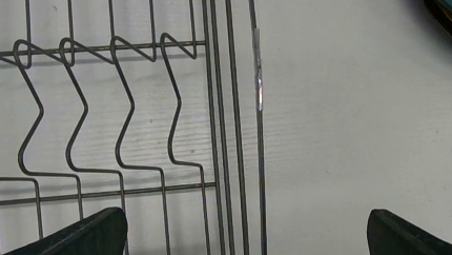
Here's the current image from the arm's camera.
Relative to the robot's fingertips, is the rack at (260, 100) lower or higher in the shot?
Higher.
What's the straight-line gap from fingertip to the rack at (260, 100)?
20 centimetres.
